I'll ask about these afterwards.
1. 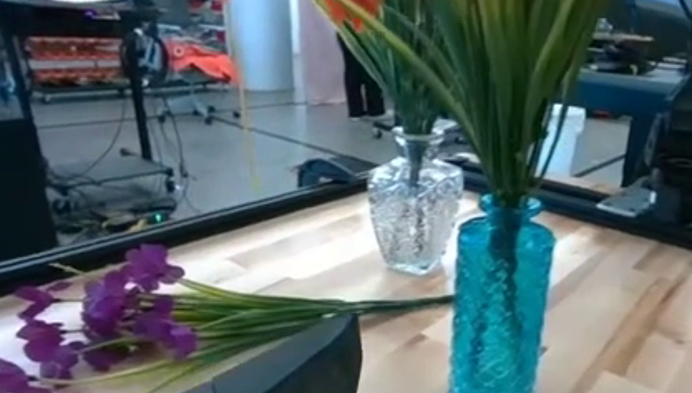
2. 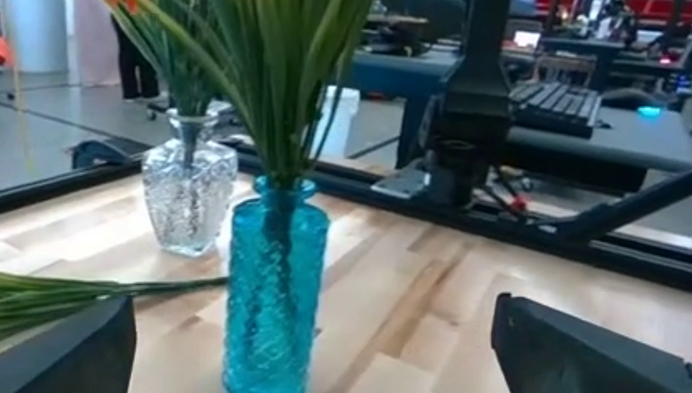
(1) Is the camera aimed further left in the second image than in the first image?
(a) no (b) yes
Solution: a
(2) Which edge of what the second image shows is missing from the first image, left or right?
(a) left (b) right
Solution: b
